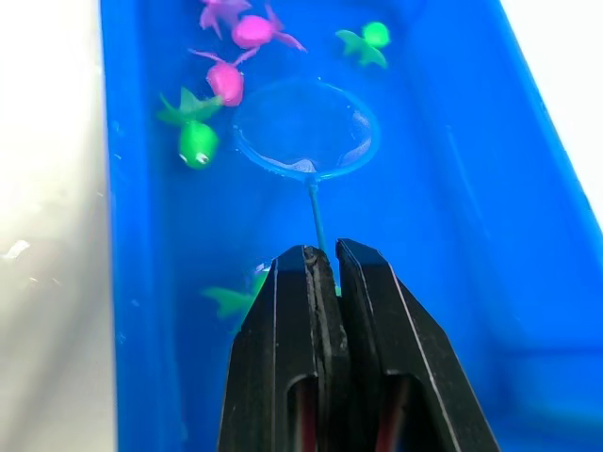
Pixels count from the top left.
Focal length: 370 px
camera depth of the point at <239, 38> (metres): 0.195
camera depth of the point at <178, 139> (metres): 0.174
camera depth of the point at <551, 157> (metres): 0.163
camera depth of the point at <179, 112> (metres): 0.175
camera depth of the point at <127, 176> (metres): 0.100
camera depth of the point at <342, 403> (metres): 0.062
